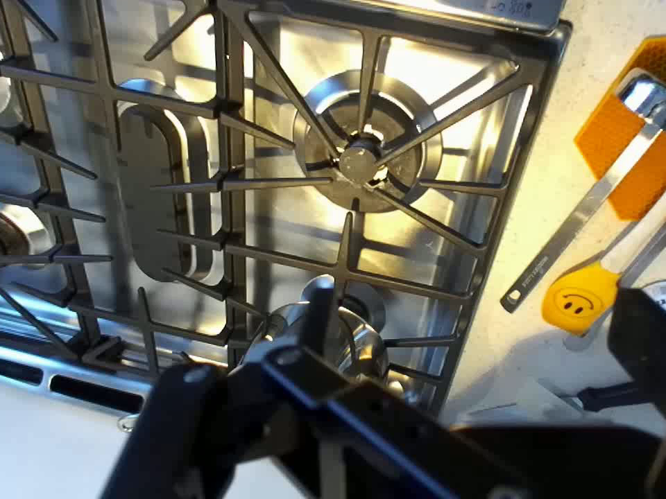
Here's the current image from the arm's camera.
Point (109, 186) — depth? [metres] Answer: about 0.618m
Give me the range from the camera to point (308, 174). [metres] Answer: about 0.530m
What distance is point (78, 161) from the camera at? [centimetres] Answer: about 60.8cm
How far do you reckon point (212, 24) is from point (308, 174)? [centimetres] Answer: about 16.6cm
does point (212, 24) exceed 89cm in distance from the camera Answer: no
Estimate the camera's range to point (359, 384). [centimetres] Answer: about 9.7cm
